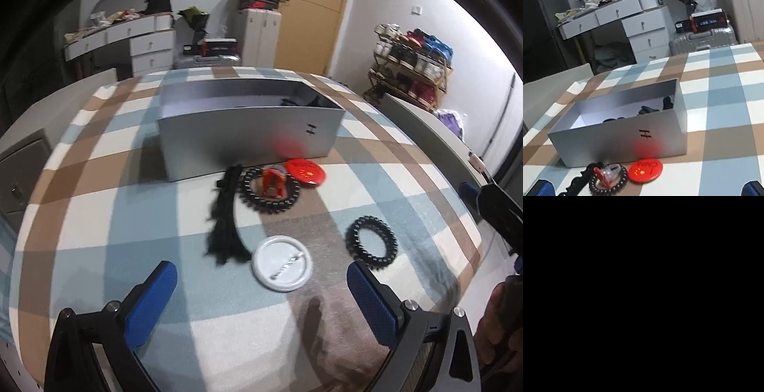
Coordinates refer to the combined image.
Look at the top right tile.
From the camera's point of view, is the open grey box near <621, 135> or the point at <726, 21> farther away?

point at <726, 21>

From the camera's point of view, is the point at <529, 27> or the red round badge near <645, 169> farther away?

point at <529, 27>

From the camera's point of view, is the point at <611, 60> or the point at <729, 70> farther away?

point at <611, 60>

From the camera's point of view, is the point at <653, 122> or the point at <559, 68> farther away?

point at <559, 68>

